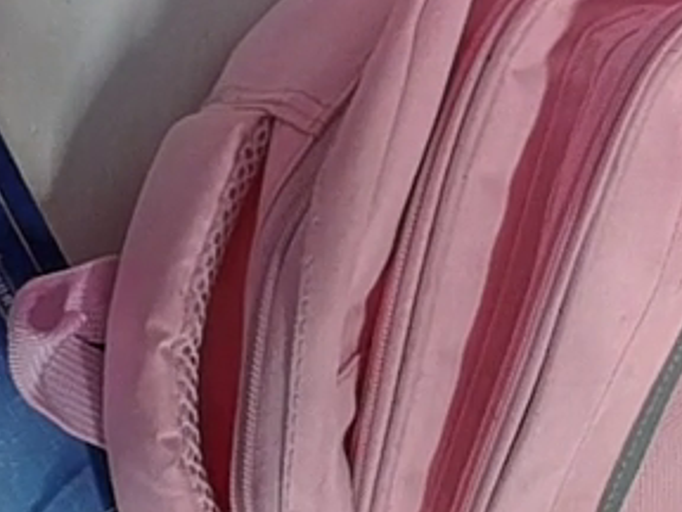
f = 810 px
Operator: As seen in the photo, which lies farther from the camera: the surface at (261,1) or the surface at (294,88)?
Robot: The surface at (261,1).
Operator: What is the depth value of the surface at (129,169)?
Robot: 234 mm.
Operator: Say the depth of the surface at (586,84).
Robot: 194 mm.
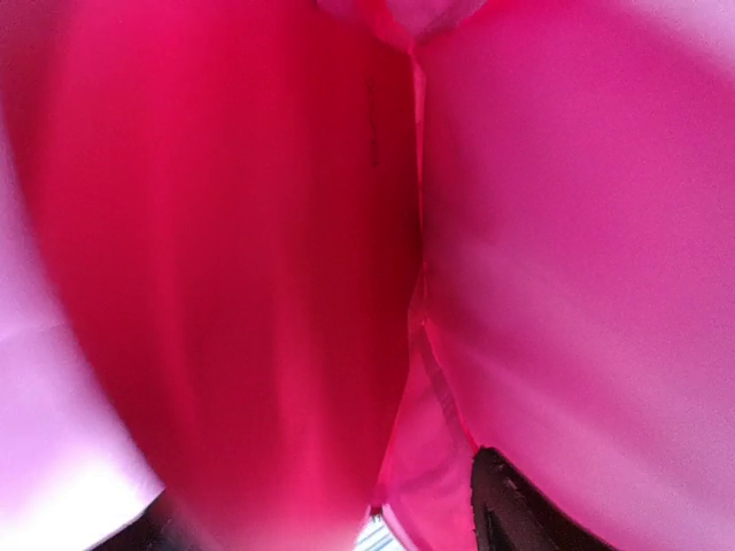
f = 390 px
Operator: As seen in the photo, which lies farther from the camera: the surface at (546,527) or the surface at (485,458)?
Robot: The surface at (485,458).
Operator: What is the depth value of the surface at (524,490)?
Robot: 68 mm.
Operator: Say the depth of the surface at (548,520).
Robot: 57 mm.
